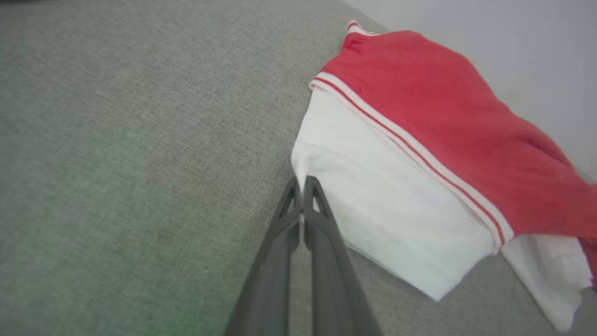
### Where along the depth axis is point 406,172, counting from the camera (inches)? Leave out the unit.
5.9

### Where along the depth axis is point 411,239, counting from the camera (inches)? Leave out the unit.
5.2

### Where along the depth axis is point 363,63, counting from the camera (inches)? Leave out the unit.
7.1

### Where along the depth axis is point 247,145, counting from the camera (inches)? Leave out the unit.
4.9

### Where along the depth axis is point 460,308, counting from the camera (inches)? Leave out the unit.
5.1

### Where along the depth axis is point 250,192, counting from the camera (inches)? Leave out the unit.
4.6

